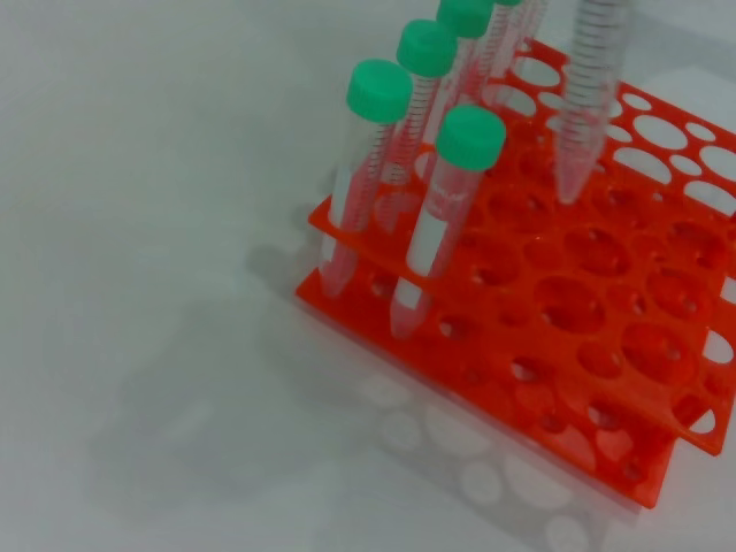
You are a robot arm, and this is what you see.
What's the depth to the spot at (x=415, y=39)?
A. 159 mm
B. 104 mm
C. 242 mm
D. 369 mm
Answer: C
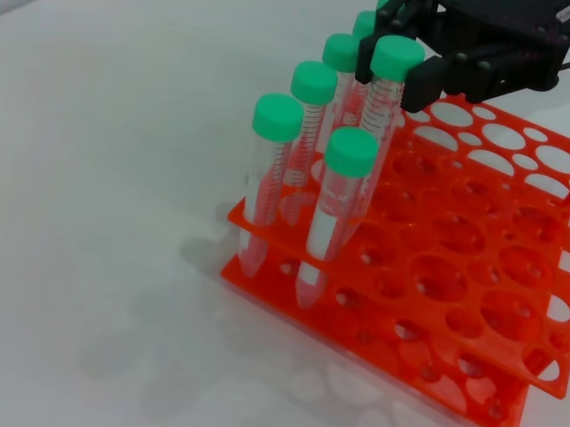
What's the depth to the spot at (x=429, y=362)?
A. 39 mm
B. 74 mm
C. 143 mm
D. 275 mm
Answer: D
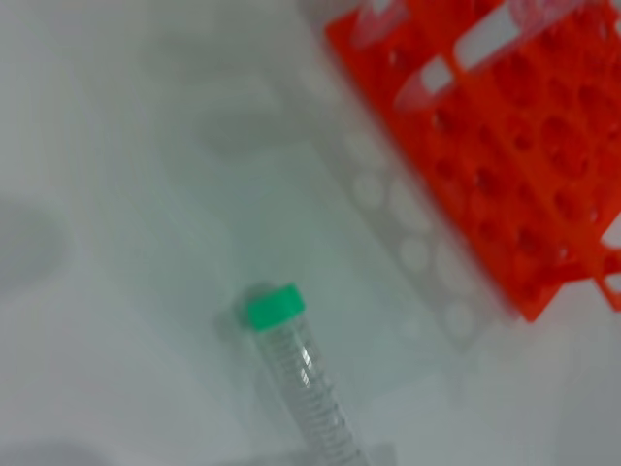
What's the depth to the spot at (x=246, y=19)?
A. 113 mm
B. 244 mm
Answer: B
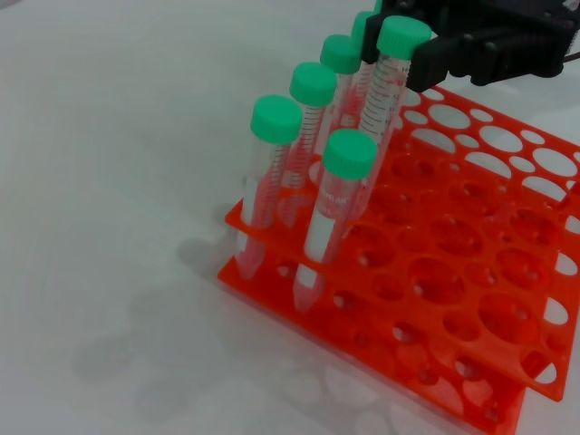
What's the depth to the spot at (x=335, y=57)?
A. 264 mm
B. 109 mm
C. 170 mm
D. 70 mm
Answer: A
